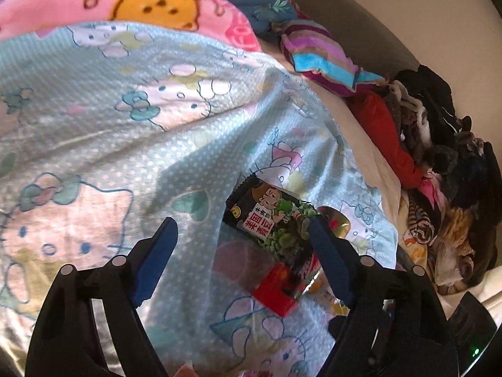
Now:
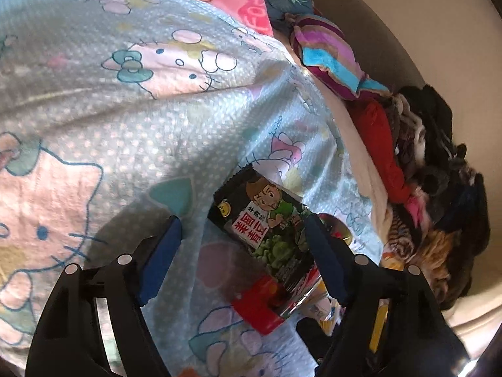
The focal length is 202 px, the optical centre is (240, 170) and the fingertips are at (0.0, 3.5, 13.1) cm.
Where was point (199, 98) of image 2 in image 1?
[202, 125]
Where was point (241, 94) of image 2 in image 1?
[238, 115]
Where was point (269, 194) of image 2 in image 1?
[271, 195]
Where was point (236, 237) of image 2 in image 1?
[248, 234]
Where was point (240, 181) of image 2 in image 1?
[246, 188]
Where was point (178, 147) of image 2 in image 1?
[190, 168]
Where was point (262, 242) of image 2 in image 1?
[269, 235]
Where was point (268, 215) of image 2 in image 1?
[272, 213]
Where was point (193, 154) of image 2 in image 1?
[203, 172]
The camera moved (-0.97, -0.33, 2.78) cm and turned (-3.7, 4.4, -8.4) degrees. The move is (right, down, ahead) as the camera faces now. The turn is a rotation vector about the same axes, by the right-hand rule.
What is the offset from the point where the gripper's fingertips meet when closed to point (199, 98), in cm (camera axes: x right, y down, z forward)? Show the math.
Same point in image 1: (202, 125)
Lens distortion: small
Corrected for the turn = (202, 125) rotated by (3.7, -4.4, 8.4) degrees = (193, 104)
Disparity in x = 193 − 199 = -6 px, too small to triangulate
Estimated depth ≈ 14.4 cm
Right of the camera ≈ -3.1 cm
Down from the camera ≈ -5.4 cm
From the fingertips = (right, down, depth) − fingertips = (-3.1, -5.4, 14.4) − (0.0, 3.5, 13.1) = (-3.1, -8.9, 1.3) cm
Between the fingers? no
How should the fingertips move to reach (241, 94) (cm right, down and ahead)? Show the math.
Same point in image 1: (238, 115)
Lens distortion: small
Corrected for the turn = (238, 115) rotated by (3.7, -4.4, 8.4) degrees = (232, 100)
Disparity in x = 232 − 241 = -9 px, too small to triangulate
Estimated depth ≈ 18.3 cm
Right of the camera ≈ 0.1 cm
Down from the camera ≈ -7.2 cm
From the fingertips = (right, down, depth) − fingertips = (0.1, -7.2, 18.3) − (0.0, 3.5, 13.1) = (0.1, -10.7, 5.2) cm
Between the fingers? no
